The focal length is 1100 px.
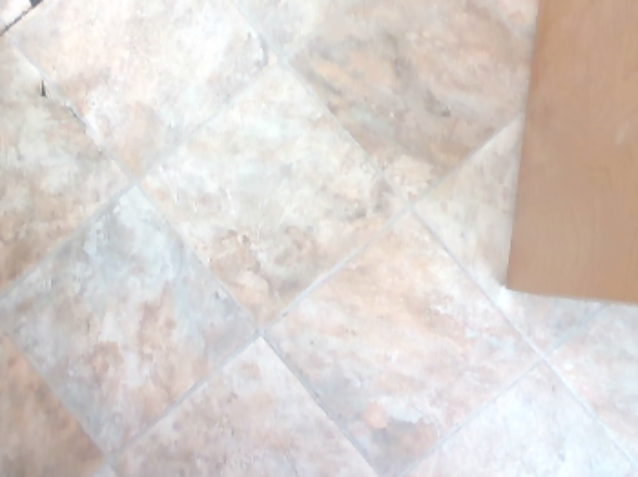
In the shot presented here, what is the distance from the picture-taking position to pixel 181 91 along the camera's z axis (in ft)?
3.64

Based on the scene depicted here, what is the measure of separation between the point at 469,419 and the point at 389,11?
0.42 metres

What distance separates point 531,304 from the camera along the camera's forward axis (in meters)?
1.13

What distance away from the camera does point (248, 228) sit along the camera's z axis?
1.11 metres

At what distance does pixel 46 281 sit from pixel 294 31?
35.8cm

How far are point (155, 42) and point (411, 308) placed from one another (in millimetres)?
373

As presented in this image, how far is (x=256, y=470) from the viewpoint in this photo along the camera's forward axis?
111.4 centimetres

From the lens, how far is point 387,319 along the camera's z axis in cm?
112.1

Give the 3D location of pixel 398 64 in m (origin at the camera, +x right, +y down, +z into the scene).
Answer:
(0.081, -0.177, 1.123)

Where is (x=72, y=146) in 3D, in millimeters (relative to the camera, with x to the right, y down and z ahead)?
(-251, -93, 1103)

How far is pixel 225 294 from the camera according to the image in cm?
111.1

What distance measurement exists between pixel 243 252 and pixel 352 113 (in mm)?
179

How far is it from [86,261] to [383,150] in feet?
1.05

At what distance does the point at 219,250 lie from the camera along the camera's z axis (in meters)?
1.11

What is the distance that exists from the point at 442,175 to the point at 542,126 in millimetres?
114

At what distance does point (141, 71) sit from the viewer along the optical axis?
1.11 metres

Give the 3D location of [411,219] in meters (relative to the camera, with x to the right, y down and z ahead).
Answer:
(0.092, -0.020, 1.123)

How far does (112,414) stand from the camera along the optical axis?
3.630 ft
